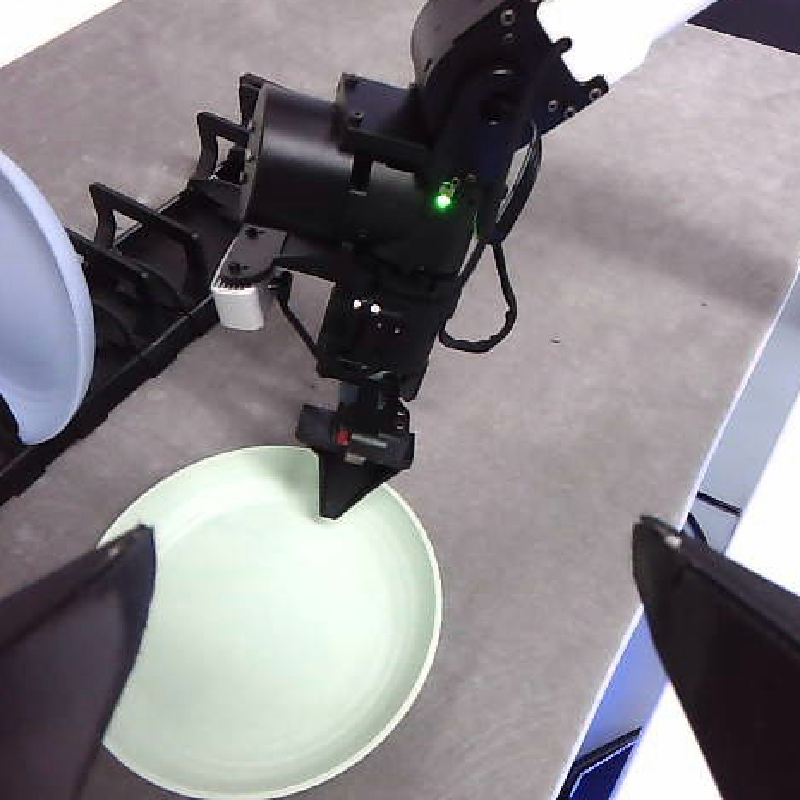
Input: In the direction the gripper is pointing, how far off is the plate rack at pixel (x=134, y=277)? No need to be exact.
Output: Roughly 40 centimetres ahead of the tips.
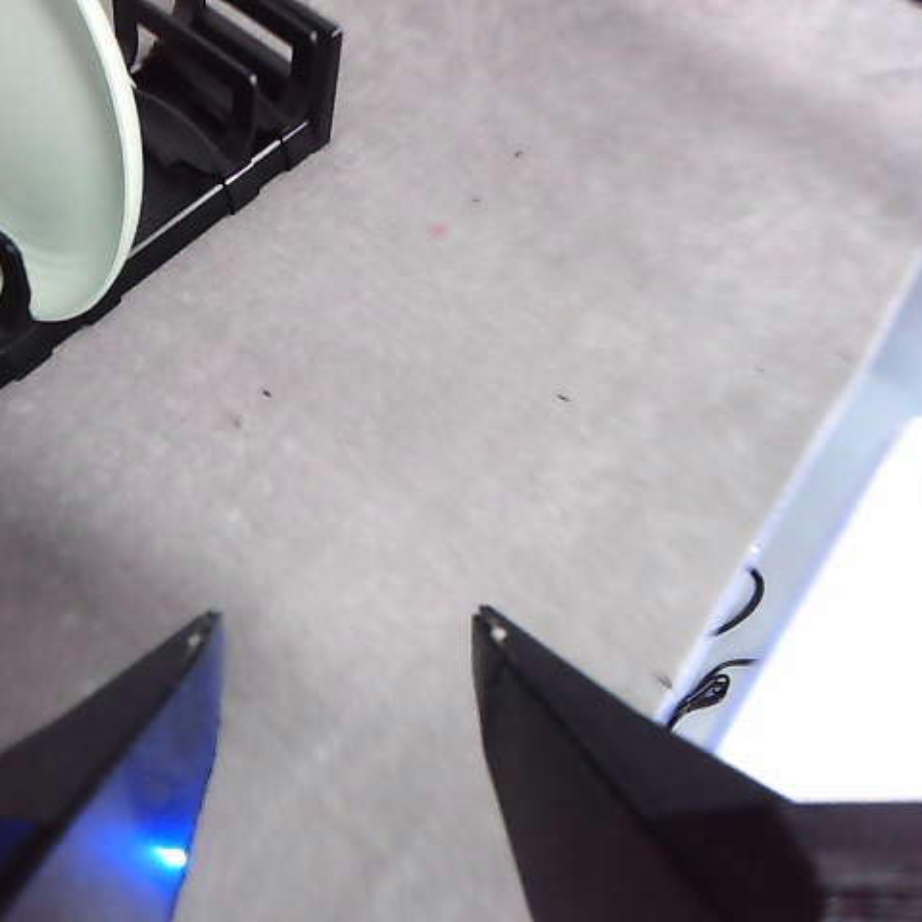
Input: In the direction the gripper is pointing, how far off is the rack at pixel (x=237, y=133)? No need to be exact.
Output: Roughly 43 centimetres ahead of the tips.
